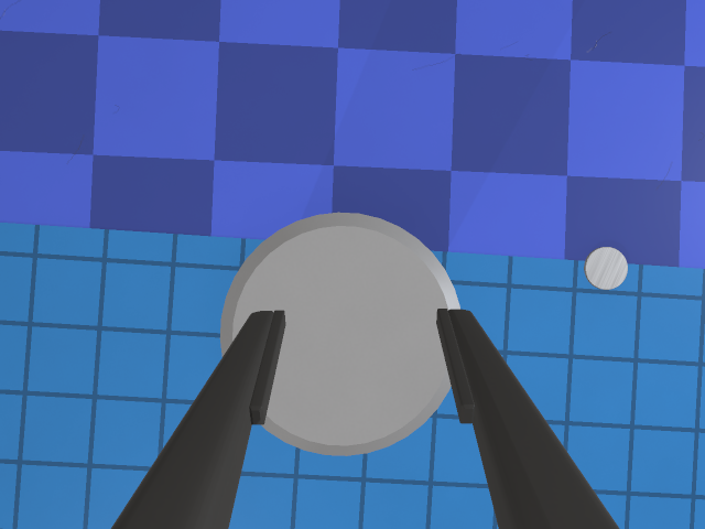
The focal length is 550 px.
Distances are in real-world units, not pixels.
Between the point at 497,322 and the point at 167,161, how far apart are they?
7.03 inches

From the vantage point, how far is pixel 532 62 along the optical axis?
0.272 meters

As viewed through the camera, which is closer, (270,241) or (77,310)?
(270,241)

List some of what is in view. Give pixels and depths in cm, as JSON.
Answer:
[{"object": "coin", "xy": [606, 268], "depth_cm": 26.9}, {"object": "can", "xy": [347, 331], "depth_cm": 14.5}]

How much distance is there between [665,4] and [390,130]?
15.3 cm

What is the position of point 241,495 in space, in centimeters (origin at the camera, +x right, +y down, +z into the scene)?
(-5.3, 11.1, 26.4)

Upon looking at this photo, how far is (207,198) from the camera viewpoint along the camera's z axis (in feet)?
0.872

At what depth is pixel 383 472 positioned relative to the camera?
0.873 ft

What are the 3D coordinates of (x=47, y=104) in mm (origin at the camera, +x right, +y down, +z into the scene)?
(-147, -77, 264)

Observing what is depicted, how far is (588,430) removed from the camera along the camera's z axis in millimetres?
270

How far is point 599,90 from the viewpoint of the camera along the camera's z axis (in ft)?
0.897

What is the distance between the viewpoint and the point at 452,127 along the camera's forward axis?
0.270 meters

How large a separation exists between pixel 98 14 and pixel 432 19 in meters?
0.162

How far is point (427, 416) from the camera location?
0.486ft

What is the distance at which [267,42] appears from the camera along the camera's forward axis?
268 millimetres

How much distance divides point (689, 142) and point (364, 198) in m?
0.166
